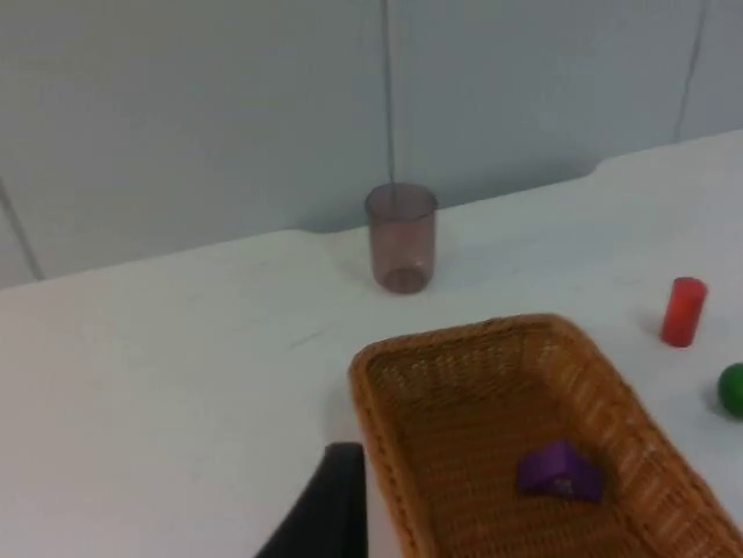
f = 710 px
**Give your best guess for how wide the translucent mauve plastic cup is. A rough figure will do.**
approximately 6cm

**Between the purple triangular block and the white table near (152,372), what's closest to the camera?**
the purple triangular block

**Determine the physical width of the purple triangular block. A rough figure will do.**
approximately 4cm

**Determine the length of the translucent mauve plastic cup. A rough figure will do.**
approximately 11cm

